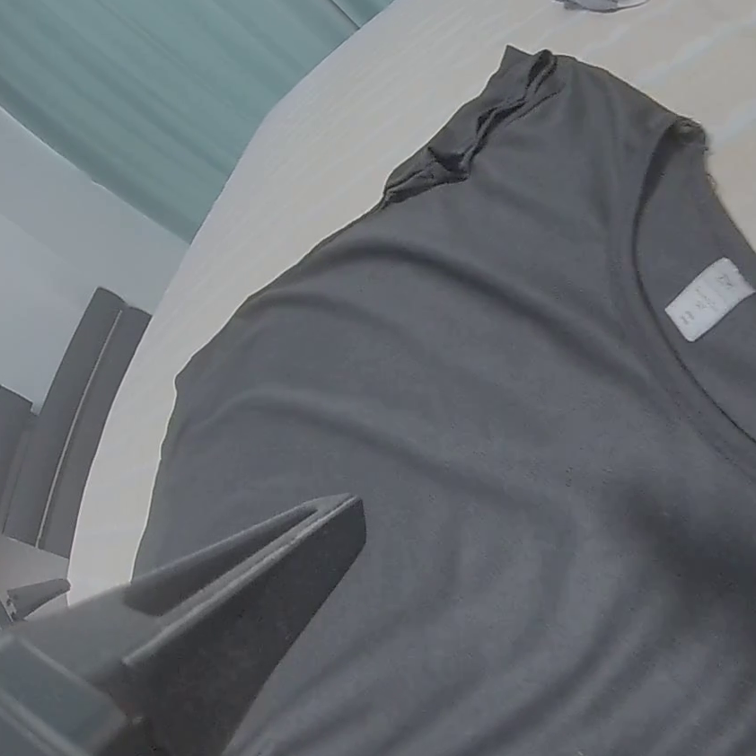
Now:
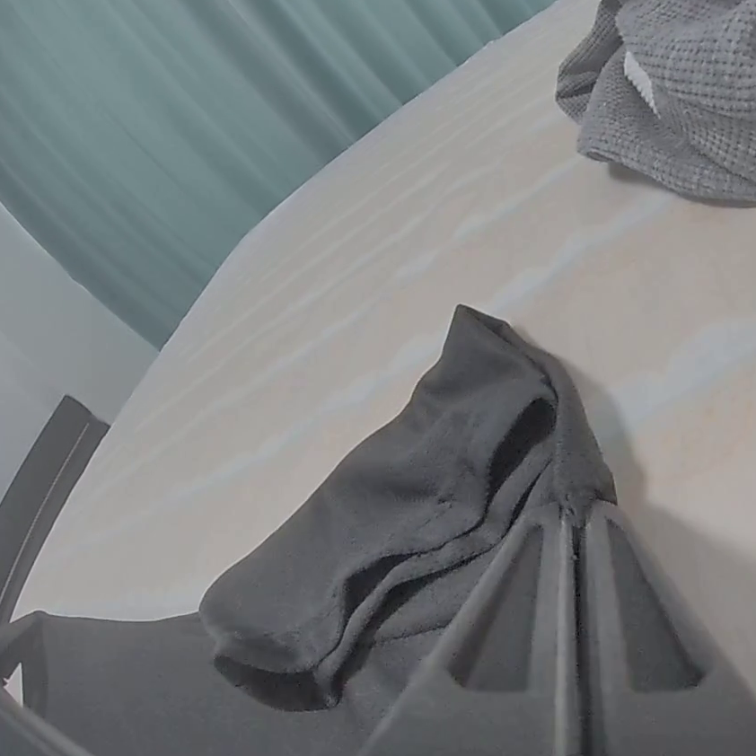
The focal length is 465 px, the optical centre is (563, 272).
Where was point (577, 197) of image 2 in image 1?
[549, 19]
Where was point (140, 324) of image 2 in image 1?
[163, 217]
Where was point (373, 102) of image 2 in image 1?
out of view
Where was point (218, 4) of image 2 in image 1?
out of view
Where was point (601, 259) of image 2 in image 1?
[557, 37]
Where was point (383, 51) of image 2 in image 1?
out of view
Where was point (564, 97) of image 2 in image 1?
out of view
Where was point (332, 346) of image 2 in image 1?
[420, 107]
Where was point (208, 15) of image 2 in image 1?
out of view
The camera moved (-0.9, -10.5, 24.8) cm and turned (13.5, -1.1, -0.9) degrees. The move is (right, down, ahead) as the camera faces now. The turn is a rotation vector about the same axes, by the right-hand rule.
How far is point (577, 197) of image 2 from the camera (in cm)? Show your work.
Match in image 1: (549, 19)
Lens distortion: too large to triangulate
Depth by eye ≈ 20.7 cm
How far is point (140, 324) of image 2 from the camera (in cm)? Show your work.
Match in image 1: (163, 217)
Lens distortion: too large to triangulate
Depth by eye ≈ 177.1 cm
